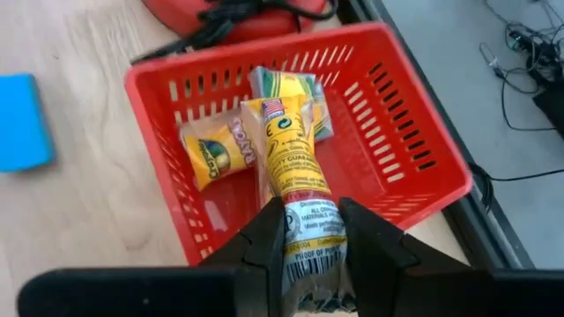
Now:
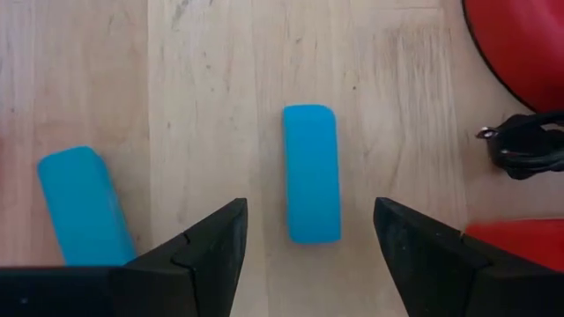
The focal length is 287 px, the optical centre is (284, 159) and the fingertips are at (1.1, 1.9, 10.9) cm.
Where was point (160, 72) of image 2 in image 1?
out of view
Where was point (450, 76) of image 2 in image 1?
[138, 37]
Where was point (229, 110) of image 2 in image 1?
out of view
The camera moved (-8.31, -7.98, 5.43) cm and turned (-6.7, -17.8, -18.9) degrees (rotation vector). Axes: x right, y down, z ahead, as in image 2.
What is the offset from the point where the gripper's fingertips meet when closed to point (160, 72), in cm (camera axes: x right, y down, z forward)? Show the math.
Match in image 1: out of view, so can't triangulate
Estimated depth: about 12.7 cm
Right of the camera = (x - centre x) * depth / focal length = (160 - 284) * 12.7 / 287 = -5.5 cm
Down from the camera = (y - centre y) * depth / focal length = (72 - 159) * 12.7 / 287 = -3.8 cm
Offset = (right, down, depth) - fingertips = (-5.5, -3.8, 12.7) - (1.1, 1.9, 10.9) = (-6.6, -5.7, 1.8) cm
Between the fingers? no
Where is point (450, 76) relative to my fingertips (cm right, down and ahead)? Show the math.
Match in image 1: (138, 37)
Lens distortion: small
With the camera's turn undone = (138, 37) rotated by (6.7, 17.8, 18.9) degrees = (281, -19)
Shift in x = 281 - 450 = -169 px
Pixels from centre = 281 - 284 = -3 px
Depth = (focal length * move right - pixels from centre * move ahead) / shift = (287 * (-8.31) - (-3) * 5.43) / (-169) = (-2384.97 - (-16.29)) / (-169) = -2368.68 / (-169) = 14.0 cm
Right of the camera = (x - centre x) * depth / focal length = (450 - 284) * 14.0 / 287 = 8.1 cm
Down from the camera = (y - centre y) * depth / focal length = (76 - 159) * 14.0 / 287 = -4.0 cm
Offset = (right, down, depth) - fingertips = (8.1, -4.0, 14.0) - (1.1, 1.9, 10.9) = (7.0, -5.9, 3.1) cm
Between the fingers? no
